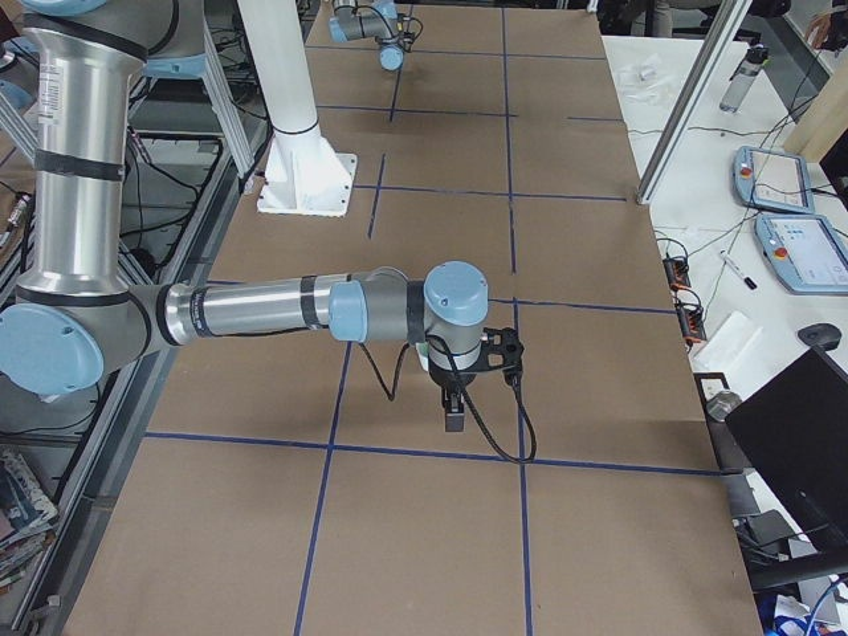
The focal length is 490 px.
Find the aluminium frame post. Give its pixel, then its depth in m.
(725, 24), 1.022 m
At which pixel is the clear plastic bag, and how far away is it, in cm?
(645, 82), 194.8 cm
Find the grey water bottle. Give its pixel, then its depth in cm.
(738, 88), 180.2 cm
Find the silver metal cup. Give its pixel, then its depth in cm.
(720, 404), 108.4 cm
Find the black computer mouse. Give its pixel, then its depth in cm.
(822, 334), 127.2 cm
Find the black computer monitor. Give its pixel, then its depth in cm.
(798, 424), 81.5 cm
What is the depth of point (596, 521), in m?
0.938
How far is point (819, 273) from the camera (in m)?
1.396
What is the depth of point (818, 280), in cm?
136.5
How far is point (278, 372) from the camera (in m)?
1.119
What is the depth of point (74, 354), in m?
0.563
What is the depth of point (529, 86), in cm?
179.1
